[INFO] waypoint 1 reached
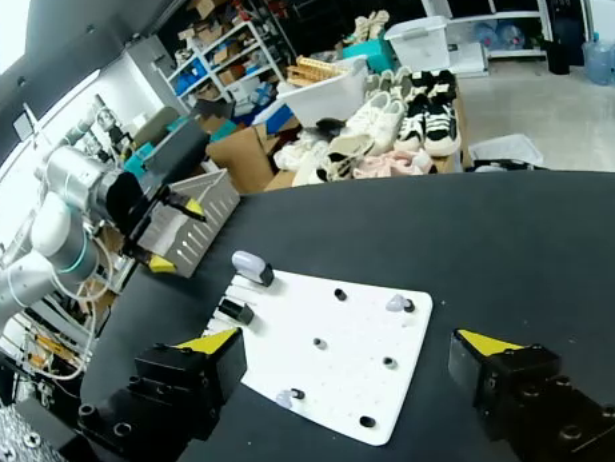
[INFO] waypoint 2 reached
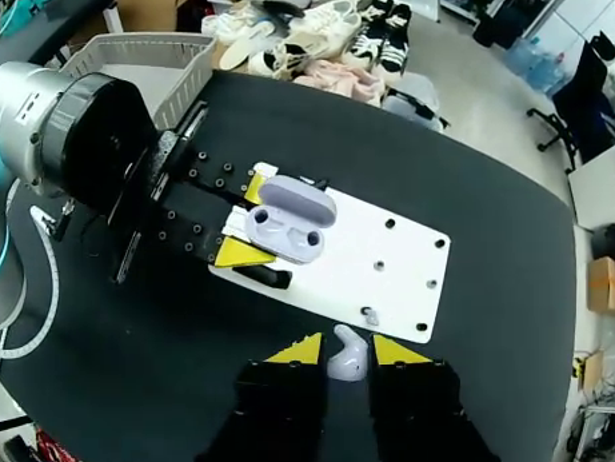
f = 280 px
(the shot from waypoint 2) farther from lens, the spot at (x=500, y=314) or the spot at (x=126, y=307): spot at (x=500, y=314)
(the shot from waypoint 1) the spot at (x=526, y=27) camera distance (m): 1.520
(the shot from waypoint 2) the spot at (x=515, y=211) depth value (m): 0.419
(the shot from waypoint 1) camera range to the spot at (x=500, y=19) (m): 1.628
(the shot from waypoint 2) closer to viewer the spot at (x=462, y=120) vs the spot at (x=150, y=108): spot at (x=150, y=108)
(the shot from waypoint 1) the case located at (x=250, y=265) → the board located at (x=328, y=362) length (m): 0.159
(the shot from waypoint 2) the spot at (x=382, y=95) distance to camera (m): 0.722
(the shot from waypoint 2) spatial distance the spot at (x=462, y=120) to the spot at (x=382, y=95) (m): 1.139
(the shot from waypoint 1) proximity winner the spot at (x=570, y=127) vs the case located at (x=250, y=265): case located at (x=250, y=265)
